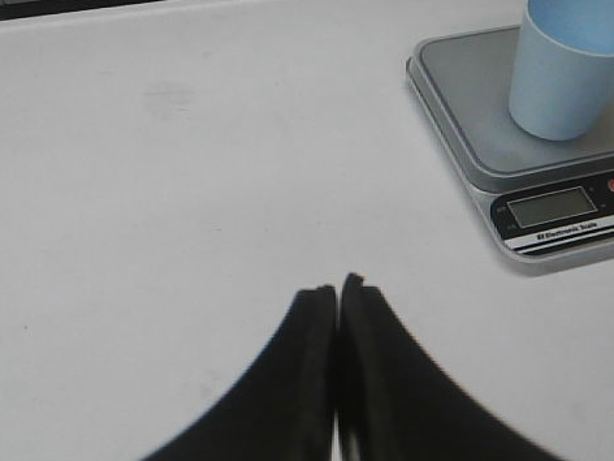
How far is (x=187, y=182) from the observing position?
45.0 cm

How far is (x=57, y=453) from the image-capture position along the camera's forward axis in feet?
1.127

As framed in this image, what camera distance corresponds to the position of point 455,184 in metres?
0.448

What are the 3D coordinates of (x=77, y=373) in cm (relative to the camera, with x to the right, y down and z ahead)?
(-12.7, 7.8, 36.9)

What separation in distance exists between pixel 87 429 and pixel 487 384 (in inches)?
8.51

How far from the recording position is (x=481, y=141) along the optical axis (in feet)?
1.392

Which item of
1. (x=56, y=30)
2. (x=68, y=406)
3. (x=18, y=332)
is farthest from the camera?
(x=56, y=30)

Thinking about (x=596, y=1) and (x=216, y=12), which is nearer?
(x=596, y=1)

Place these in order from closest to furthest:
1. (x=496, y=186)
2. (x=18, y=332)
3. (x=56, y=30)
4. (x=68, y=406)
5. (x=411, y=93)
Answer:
(x=68, y=406), (x=18, y=332), (x=496, y=186), (x=411, y=93), (x=56, y=30)

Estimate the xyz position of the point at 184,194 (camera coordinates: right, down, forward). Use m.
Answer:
(-0.085, -0.025, 0.444)

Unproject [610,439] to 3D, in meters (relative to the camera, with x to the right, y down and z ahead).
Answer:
(0.161, 0.110, 0.344)

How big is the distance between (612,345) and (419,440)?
0.349 meters

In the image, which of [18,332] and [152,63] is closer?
[18,332]

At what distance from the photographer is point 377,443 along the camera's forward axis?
0.239ft

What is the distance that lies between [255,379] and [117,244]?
1.152ft

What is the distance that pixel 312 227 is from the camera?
0.427 m

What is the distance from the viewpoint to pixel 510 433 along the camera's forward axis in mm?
73

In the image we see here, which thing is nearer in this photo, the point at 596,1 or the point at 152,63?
the point at 596,1

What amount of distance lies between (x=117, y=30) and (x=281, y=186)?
0.746 ft

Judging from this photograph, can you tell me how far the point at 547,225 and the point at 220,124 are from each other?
9.70 inches

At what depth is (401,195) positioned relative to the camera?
442mm

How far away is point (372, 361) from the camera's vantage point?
0.093 meters
